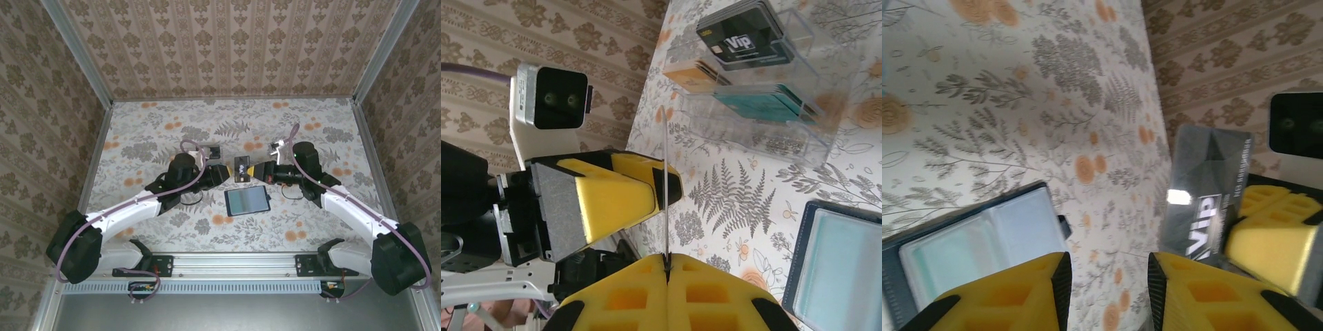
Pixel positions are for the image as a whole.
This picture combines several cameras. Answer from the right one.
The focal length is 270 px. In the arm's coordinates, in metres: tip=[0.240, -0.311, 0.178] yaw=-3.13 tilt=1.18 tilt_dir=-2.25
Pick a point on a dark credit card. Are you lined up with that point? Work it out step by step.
Dark credit card: pixel (1207, 200)
Going straight down, the gripper lands at: (912, 263)
Gap right in the image ≈ 0.031 m
Gap up in the image ≈ 0.025 m
Image right, in the arm's axes = (cos(yaw), sin(yaw)) = (cos(-3.13), sin(-3.13)) = (-1.000, -0.012)
Image up, in the arm's axes = (-sin(yaw), cos(yaw)) = (0.012, -1.000)
Move = gap right * image right + gap up * image up = 0.031 * (-1.000, -0.012) + 0.025 * (0.012, -1.000) = (-0.031, -0.025) m
Goal = tip + move = (0.240, -0.311) + (-0.031, -0.025) = (0.209, -0.336) m
Length of the move = sqrt((-0.031)^2 + (-0.025)^2) = 0.040 m
Lined up (within 0.02 m)? 0.040 >= 0.02, so no
